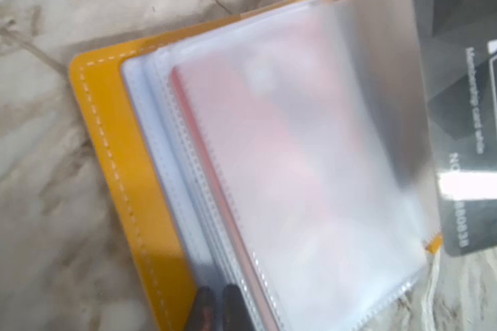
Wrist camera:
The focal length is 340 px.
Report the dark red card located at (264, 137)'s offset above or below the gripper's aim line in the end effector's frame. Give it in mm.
35 up
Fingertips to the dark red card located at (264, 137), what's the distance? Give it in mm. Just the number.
48
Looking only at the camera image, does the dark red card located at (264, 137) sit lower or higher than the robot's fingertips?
higher
